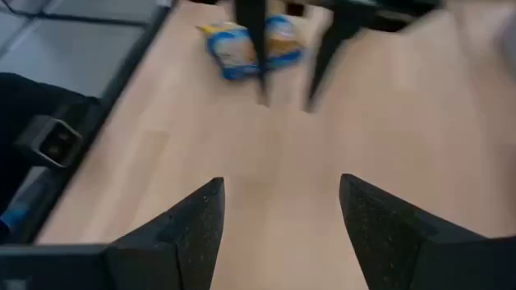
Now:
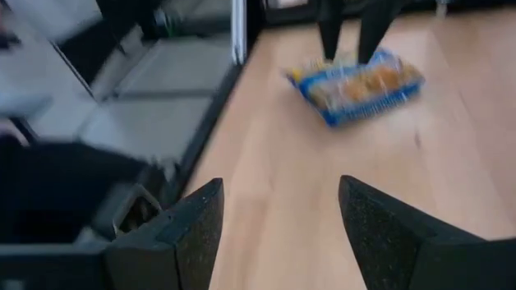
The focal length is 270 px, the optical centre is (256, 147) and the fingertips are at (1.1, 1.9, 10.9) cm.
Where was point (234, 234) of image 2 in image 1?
[134, 166]
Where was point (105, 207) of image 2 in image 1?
[26, 133]
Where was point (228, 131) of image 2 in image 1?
[147, 74]
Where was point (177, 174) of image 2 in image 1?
[98, 109]
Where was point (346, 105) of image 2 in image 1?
[242, 64]
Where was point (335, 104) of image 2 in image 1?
[234, 62]
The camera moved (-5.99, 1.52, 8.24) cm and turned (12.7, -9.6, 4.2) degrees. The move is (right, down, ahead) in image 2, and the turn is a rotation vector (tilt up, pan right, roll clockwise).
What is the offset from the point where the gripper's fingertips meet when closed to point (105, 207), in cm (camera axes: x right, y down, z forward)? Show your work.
Match in image 1: (26, 133)
Lens distortion: small, but there's too little parallax to triangulate reliably
Estimated depth ≈ 22.0 cm
Right of the camera ≈ -12.5 cm
Down from the camera ≈ 5.0 cm
Offset = (right, down, depth) - fingertips = (-12.5, 5.0, 22.0) - (1.1, 1.9, 10.9) = (-13.6, 3.1, 11.1) cm
Between the fingers? no
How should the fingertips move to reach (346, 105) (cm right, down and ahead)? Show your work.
Match in image 1: (242, 64)
Lens distortion: small
Corrected for the turn = (242, 64) rotated by (-12.7, 9.6, -4.2) degrees = (283, 126)
Shift in x = 283 - 346 = -63 px
Pixels from centre = 283 - 256 = 27 px
Depth = (focal length × move right - pixels from centre × move ahead) / shift = (270 × (-5.99) - 27 × 8.24) / (-63) = (-1617.3 - 222.48) / (-63) = -1839.78 / (-63) = 29.2 cm
Right of the camera = (x - centre x) × depth / focal length = (346 - 256) × 29.2 / 270 = 9.7 cm
Down from the camera = (y - centre y) × depth / focal length = (105 - 147) × 29.2 / 270 = -4.5 cm
Offset = (right, down, depth) - fingertips = (9.7, -4.5, 29.2) - (1.1, 1.9, 10.9) = (8.6, -6.4, 18.3) cm
Between the fingers? no
